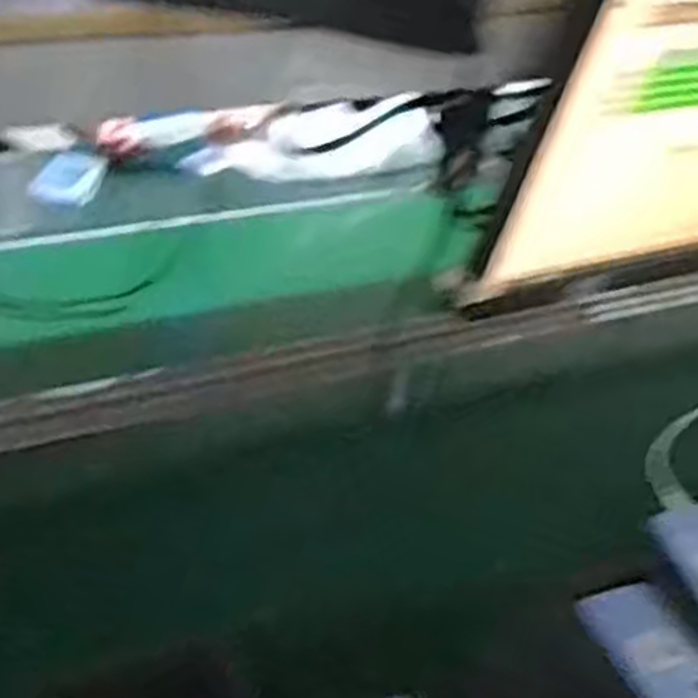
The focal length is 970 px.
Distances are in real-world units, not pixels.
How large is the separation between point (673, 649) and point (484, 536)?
23.2cm

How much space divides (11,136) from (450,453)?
1.351m

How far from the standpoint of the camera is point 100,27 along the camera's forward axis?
55.9 centimetres

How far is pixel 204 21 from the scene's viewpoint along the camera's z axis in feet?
1.955

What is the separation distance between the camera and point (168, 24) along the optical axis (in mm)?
584

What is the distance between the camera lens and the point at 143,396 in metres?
1.382

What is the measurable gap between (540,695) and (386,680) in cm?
14.7

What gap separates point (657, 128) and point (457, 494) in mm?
415

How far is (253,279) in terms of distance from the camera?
6.062ft

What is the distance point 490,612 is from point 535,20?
1.787 ft

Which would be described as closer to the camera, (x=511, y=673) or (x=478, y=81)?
(x=478, y=81)

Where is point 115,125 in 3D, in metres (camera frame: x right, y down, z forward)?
(-0.452, -0.422, 1.892)

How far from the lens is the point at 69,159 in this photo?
1.872 metres

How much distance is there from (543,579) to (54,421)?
70.7cm

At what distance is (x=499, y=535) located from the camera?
3.330 feet

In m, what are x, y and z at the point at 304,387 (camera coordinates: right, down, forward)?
(-0.071, 0.063, 1.500)

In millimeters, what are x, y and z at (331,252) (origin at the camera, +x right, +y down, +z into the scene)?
(-40, -182, 1926)

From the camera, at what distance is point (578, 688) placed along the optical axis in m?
0.900

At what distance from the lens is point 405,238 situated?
6.411ft
